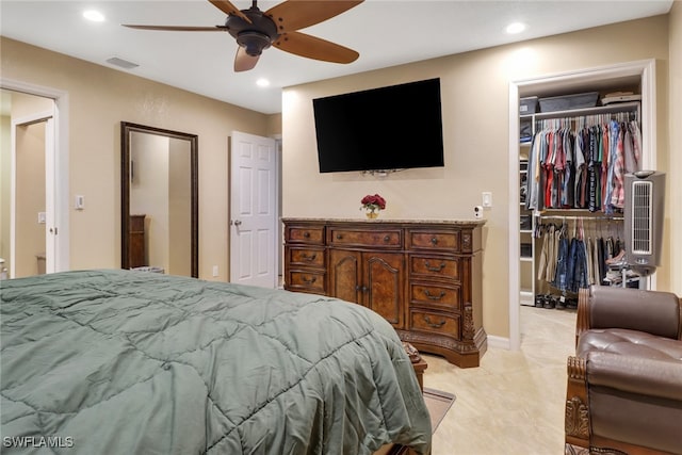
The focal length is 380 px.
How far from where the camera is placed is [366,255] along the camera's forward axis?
10.3 ft

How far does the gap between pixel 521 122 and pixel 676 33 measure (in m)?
1.94

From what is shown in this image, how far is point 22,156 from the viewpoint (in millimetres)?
4125

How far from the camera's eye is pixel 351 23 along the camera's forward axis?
9.02 feet

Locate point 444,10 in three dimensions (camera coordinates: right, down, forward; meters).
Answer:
(0.69, -1.45, 2.55)

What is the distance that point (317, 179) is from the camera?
3.98m

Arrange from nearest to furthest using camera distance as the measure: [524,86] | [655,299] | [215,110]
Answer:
[655,299] → [524,86] → [215,110]

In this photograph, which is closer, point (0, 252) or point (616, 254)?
point (616, 254)

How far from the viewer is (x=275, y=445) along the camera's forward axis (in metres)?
0.75

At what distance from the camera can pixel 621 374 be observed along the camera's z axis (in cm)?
133

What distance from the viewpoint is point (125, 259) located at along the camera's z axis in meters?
3.73

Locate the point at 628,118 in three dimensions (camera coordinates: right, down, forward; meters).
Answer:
(2.86, -1.08, 3.80)

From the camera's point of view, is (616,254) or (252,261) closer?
(616,254)

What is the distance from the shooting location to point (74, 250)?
3354mm

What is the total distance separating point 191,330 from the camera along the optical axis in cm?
96

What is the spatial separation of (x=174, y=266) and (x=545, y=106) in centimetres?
439

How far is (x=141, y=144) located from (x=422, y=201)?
2.87 m

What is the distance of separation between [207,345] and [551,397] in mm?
2236

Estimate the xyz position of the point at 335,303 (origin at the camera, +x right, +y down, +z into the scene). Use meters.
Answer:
(-0.02, 0.26, 1.31)

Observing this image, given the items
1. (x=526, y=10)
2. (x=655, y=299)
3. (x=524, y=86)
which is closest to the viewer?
(x=655, y=299)

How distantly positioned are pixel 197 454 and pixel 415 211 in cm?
303

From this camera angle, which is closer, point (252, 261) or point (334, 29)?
point (334, 29)

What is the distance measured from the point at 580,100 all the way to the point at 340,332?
404cm
